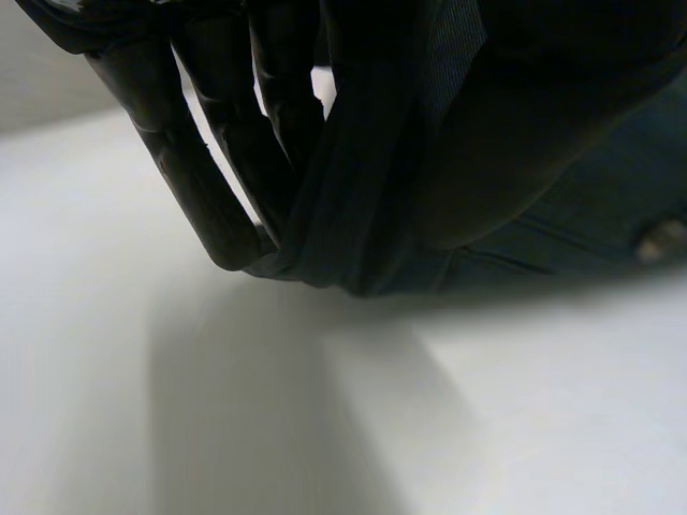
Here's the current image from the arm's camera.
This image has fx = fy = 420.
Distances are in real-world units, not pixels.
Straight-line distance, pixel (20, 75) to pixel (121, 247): 33.5 cm.
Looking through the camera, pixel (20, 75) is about 48.6 cm away.
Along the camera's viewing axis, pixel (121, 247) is 32.0 cm out.
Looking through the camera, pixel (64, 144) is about 46.5 cm away.
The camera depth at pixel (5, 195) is 38.5 cm.
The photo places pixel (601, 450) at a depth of 22.4 cm.
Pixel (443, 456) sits 22.0 cm from the camera.
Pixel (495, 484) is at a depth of 21.1 cm.
